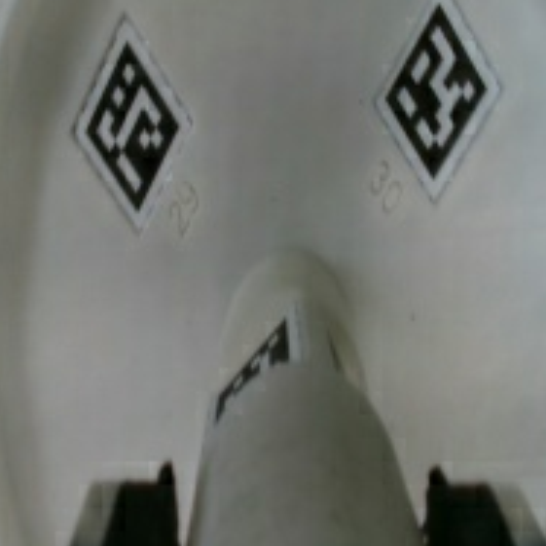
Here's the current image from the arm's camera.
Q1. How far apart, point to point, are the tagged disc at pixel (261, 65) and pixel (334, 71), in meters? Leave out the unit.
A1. 0.021

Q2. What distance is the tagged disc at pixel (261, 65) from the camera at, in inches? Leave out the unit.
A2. 5.2

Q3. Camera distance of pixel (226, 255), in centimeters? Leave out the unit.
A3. 13.9

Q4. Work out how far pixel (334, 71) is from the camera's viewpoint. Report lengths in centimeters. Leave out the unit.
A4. 13.0

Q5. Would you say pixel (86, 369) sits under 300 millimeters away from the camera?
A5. Yes.

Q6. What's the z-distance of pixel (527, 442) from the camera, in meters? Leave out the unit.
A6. 0.143

